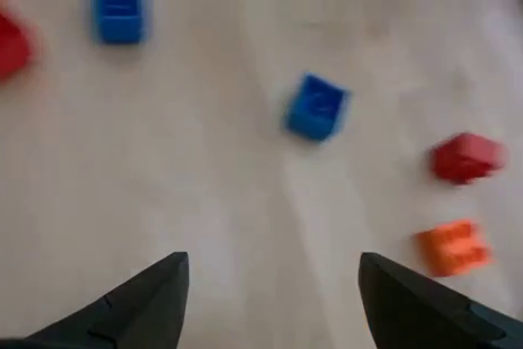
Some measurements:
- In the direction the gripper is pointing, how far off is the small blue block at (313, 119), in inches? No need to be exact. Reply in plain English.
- The along-axis distance from the fingertips to the small blue block at (313, 119) works out to 5 inches.
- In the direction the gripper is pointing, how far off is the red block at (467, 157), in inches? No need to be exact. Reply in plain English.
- The along-axis distance from the fingertips to the red block at (467, 157) works out to 5 inches.
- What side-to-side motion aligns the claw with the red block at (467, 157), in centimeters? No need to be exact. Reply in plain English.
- The lateral offset of the red block at (467, 157) from the gripper fingertips is 14 centimeters to the right.
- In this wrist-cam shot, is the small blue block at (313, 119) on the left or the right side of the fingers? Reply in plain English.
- Relative to the gripper, the small blue block at (313, 119) is on the right.
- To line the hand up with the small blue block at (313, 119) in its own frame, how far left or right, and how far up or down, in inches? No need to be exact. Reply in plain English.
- To center the small blue block at (313, 119) on the tool axis, the gripper moves 1 inch to the right and 1 inch up.
